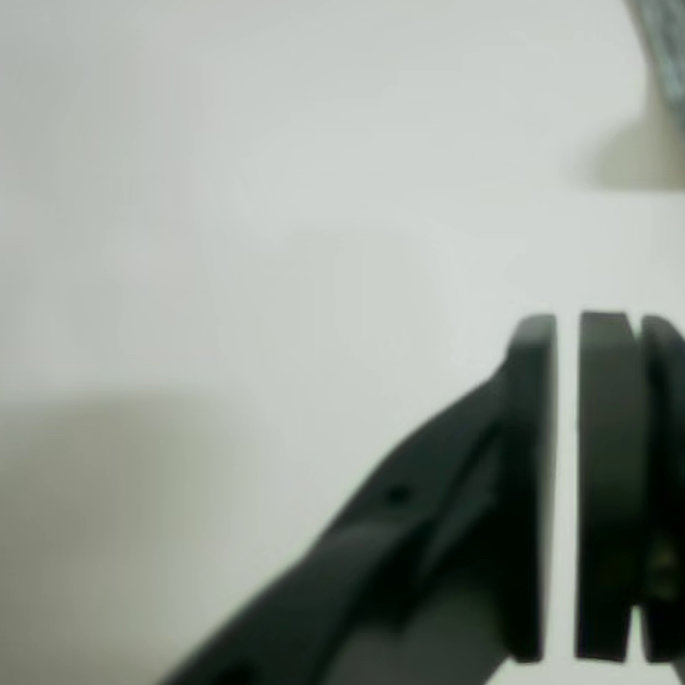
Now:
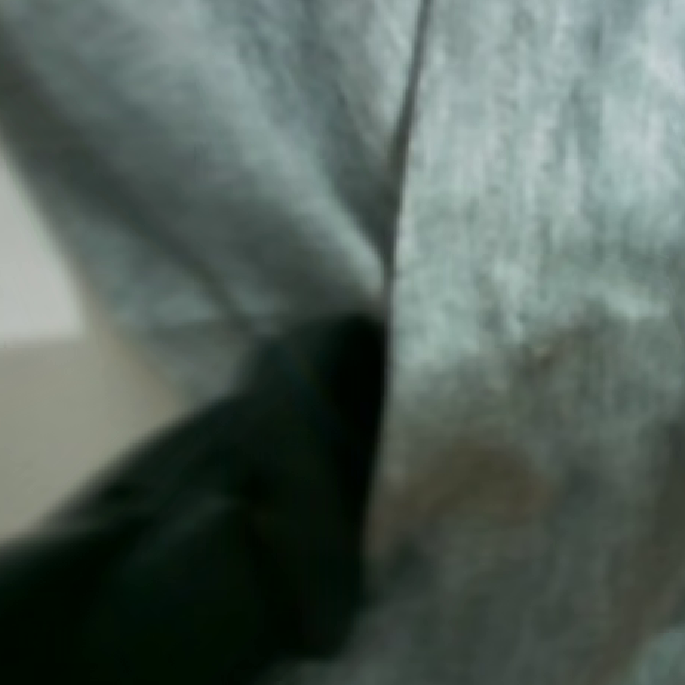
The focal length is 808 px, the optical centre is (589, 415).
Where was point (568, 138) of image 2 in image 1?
out of view
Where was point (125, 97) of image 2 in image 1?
out of view
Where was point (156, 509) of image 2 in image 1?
on the gripper
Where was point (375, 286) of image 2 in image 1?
out of view
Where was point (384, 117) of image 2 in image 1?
out of view
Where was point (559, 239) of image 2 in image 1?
out of view
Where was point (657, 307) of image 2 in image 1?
out of view
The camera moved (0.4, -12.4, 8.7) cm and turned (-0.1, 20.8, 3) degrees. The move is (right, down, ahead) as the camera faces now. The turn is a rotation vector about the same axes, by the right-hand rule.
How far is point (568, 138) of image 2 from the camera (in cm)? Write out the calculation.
Same point in image 1: out of view, so can't triangulate
Depth ~ 10.8 cm
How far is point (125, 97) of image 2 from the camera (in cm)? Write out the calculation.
Same point in image 1: out of view, so can't triangulate
Depth ~ 10.2 cm
